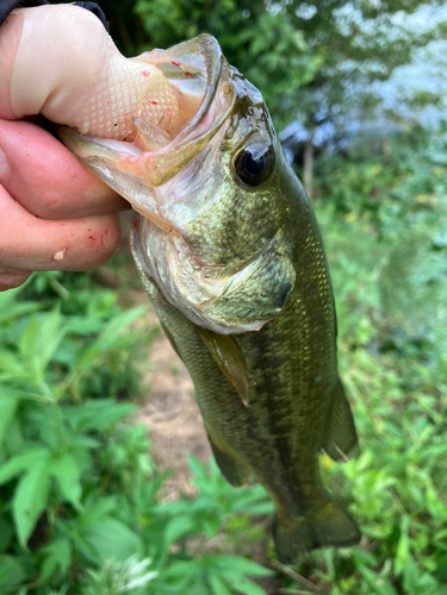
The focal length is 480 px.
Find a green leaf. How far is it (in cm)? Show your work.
Location: (30, 500)
Edge pixels: (20, 543), (41, 463)
Apparent size = √((41 - 20)² + (543 - 463)²) = 83 px
True size ≈ 9.0 cm
Depth = focal length · true size / apparent size = 480 · 9.0 / 83 = 52.0 cm
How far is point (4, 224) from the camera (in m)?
0.38
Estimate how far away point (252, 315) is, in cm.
43.0
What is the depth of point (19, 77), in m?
0.34
